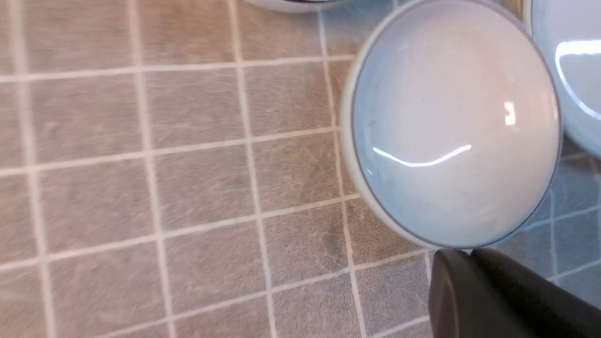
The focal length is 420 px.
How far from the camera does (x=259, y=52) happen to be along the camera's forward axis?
221 mm

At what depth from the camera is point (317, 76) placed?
0.23 meters

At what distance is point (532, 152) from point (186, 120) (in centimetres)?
18.8

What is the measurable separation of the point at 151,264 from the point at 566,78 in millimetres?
277

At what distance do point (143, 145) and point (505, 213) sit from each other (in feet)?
0.63

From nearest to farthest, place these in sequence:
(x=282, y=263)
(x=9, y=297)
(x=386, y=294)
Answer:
1. (x=9, y=297)
2. (x=282, y=263)
3. (x=386, y=294)

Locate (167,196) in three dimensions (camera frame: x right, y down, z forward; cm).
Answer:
(-6.4, 1.1, 20.3)

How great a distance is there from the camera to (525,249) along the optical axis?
0.28m

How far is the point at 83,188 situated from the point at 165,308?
0.220 feet

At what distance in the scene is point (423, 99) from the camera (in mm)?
233

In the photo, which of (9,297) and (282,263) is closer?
(9,297)

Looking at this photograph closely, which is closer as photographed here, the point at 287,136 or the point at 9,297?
the point at 9,297

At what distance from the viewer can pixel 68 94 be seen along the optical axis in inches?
7.49

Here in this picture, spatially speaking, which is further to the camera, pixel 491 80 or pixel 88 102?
pixel 491 80

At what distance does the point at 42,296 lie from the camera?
18.4 centimetres

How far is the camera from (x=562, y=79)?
10.93 inches

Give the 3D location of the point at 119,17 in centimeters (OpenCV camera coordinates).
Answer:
(-8.5, -7.3, 19.9)

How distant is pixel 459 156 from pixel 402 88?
2.01 inches

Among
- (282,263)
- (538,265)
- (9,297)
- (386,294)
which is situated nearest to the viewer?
(9,297)

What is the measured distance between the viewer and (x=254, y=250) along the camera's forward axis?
0.22 meters

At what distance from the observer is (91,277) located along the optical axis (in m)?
0.19

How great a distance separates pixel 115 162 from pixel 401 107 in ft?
0.48

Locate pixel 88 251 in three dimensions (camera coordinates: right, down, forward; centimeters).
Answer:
(-9.5, 3.5, 19.1)
